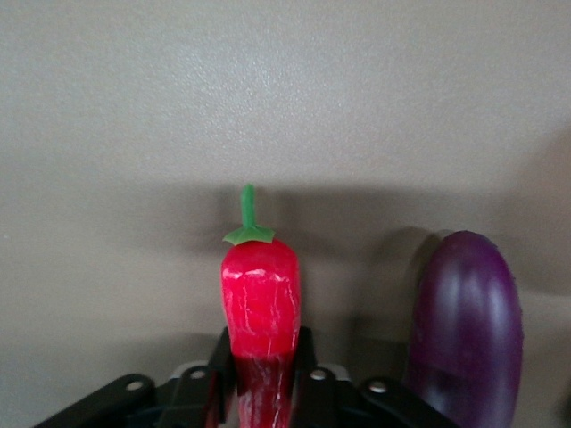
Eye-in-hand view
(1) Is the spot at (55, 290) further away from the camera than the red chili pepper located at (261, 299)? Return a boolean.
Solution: True
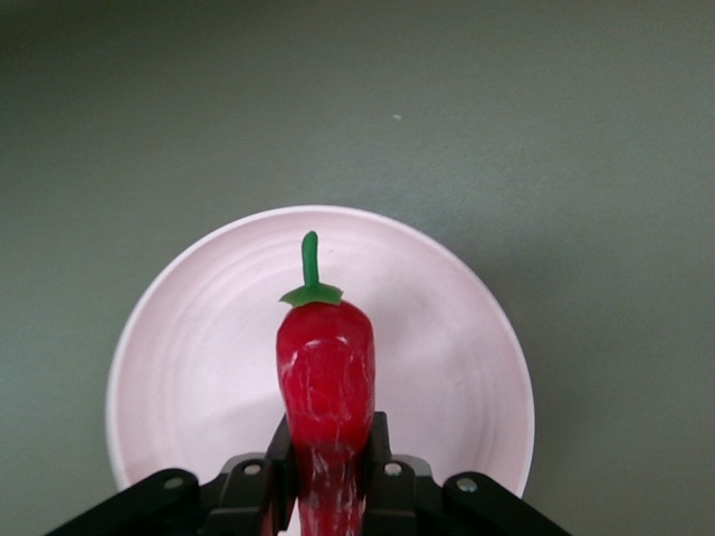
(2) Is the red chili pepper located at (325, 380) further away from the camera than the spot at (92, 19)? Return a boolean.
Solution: False
